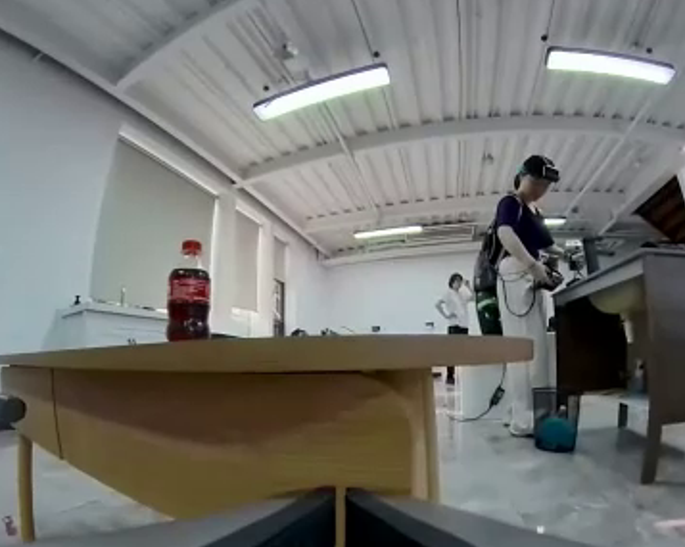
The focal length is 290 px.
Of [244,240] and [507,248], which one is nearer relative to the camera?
[507,248]

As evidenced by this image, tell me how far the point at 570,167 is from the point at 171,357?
502.9 centimetres

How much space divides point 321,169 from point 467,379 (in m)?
3.339

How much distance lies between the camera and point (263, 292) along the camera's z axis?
176.70 inches

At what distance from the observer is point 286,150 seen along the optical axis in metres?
3.650

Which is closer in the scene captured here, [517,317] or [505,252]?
[517,317]

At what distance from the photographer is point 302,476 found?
127 mm

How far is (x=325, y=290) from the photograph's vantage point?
6.076 m

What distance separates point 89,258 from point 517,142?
15.113ft

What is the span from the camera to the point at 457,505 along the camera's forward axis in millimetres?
619

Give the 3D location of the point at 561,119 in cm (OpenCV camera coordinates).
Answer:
(230.8, -179.3, 269.1)

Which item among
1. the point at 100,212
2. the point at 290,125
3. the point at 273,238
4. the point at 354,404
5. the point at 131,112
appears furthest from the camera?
the point at 273,238

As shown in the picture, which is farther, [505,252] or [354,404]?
[505,252]

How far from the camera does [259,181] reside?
163.31 inches

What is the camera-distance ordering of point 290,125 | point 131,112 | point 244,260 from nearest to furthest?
point 131,112
point 290,125
point 244,260

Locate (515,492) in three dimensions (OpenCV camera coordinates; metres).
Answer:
(0.557, 0.650, 0.653)

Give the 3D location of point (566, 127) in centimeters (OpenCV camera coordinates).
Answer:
(233.7, -168.9, 264.3)

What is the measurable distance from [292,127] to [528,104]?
2.534 metres

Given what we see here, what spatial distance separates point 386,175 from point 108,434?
4401mm

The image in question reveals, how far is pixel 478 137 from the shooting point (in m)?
3.009

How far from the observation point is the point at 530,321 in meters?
1.314

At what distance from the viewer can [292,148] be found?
11.877ft

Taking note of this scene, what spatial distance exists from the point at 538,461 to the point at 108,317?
246.0cm
